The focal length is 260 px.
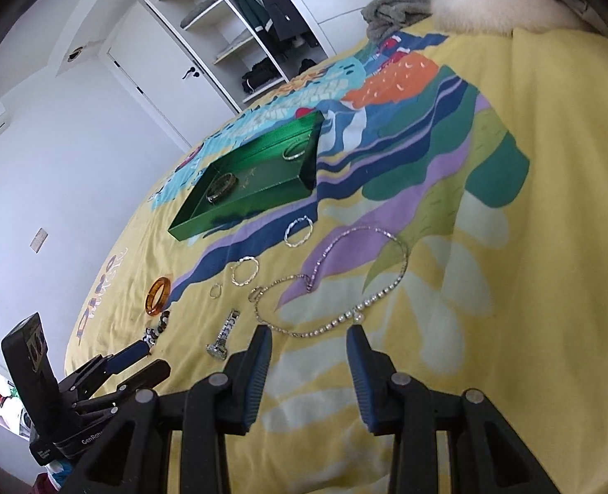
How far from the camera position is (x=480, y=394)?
0.059 meters

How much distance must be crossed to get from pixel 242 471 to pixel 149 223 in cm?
75.8

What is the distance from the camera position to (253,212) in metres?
0.365

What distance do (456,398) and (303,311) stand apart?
15.5cm

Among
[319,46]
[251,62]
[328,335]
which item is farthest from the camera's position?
[251,62]

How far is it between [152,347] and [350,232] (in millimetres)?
338

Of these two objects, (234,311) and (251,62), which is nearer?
(234,311)

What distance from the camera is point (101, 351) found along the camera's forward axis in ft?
1.318

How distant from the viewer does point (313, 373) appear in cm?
17.4

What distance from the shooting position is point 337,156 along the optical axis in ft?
1.074

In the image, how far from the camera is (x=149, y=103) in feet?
6.522

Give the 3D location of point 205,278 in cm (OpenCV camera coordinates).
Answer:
(-13.6, 4.2, 32.9)

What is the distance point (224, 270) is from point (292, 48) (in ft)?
5.535

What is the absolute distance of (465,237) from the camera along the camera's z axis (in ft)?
0.447

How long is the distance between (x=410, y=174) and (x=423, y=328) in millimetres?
154

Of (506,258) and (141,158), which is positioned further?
(141,158)

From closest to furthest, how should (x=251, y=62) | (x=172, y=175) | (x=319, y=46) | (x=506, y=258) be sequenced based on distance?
(x=506, y=258) → (x=172, y=175) → (x=319, y=46) → (x=251, y=62)

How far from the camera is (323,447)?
0.132m

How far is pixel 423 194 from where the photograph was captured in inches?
7.84

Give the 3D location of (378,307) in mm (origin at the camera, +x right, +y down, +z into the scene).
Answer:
(54, 43, 175)

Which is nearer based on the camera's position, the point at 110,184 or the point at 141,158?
the point at 110,184

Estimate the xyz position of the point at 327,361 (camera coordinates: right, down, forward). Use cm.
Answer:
(1.7, 8.5, 17.4)

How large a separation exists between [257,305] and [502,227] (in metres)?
0.228
